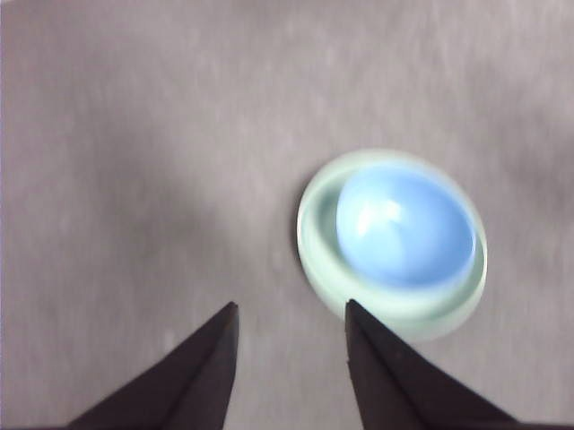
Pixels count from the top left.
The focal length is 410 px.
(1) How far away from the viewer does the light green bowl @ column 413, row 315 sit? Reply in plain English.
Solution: Measured from the camera, the light green bowl @ column 413, row 315 is 414mm away.
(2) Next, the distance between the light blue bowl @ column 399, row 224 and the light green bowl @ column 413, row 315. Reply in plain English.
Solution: The Euclidean distance from the light blue bowl @ column 399, row 224 to the light green bowl @ column 413, row 315 measures 99mm.
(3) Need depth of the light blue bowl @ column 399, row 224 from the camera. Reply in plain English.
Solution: In camera coordinates, the light blue bowl @ column 399, row 224 has a depth of 450mm.
